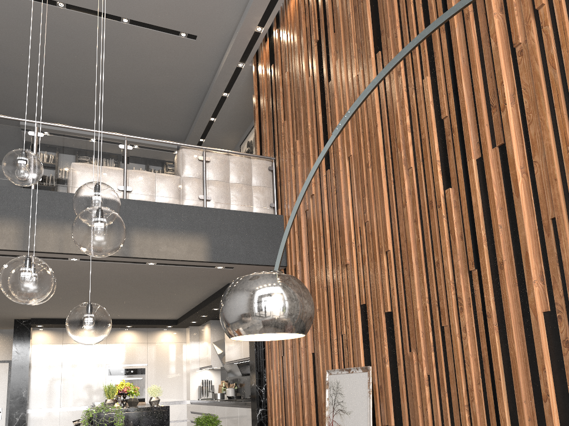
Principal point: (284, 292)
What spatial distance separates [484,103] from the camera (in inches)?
113

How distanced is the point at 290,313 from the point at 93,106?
781 cm

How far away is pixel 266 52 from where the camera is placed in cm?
626

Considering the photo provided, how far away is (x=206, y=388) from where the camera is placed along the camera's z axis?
30.2 ft

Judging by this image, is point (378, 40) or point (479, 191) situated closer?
point (479, 191)

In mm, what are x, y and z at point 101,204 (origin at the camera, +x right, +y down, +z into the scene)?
(-932, -448, 2482)

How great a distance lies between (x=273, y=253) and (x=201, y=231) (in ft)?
2.72

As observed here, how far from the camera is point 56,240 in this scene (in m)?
4.53

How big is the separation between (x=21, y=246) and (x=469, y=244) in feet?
12.4

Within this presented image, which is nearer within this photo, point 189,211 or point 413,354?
point 413,354

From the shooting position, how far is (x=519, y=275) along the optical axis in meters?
2.62

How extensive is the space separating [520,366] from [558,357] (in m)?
0.22

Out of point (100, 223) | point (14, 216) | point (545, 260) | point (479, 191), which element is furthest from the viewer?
point (14, 216)

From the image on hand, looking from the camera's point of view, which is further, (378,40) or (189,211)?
(189,211)

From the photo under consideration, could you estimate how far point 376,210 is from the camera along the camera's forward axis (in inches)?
151

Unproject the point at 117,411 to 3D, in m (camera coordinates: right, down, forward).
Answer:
(-1.51, 1.08, 4.40)

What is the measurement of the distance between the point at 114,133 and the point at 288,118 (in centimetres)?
189

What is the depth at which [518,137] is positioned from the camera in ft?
8.68

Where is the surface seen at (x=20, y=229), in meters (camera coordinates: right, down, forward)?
(-2.40, -0.57, 4.43)

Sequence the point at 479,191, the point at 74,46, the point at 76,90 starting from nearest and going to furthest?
the point at 479,191
the point at 74,46
the point at 76,90

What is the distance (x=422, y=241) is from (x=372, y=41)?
6.03ft

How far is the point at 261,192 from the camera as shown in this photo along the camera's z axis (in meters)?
5.59

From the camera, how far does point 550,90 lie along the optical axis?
2.48 metres
